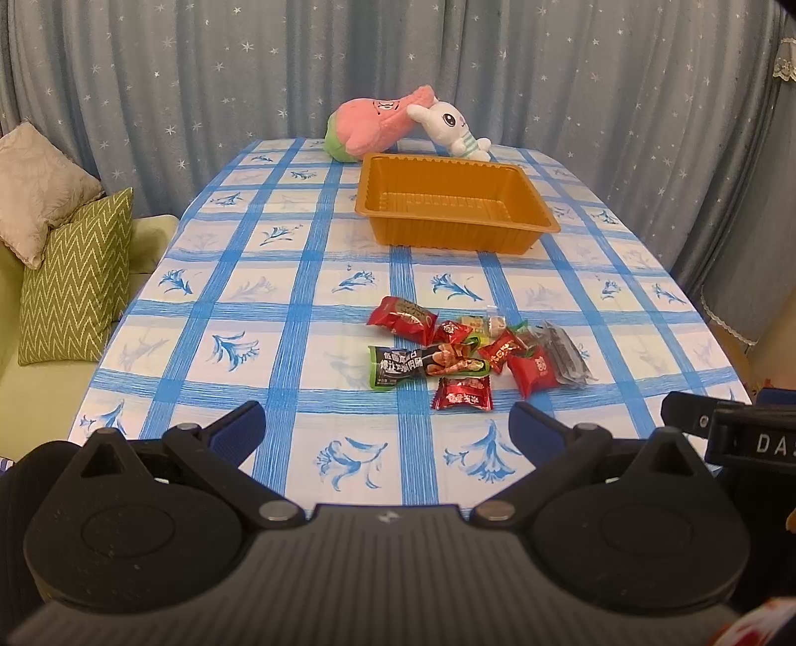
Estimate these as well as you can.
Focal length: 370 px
<question>Considering only the image's vertical axis, to reach the red packet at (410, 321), which way does the pink plush toy need to move?</question>
<answer>down</answer>
<question>Hey, in this wrist-cam shot, is the orange tray at (418, 200) down or up from the red packet?</question>
<answer>up</answer>
<question>To reach the pink plush toy, which is stationary, would the red packet move closer to the camera or farther from the camera?</question>
<answer>farther</answer>
<question>Does the red packet have a width larger than 0.05 m? (Y/N)</question>
<answer>N</answer>
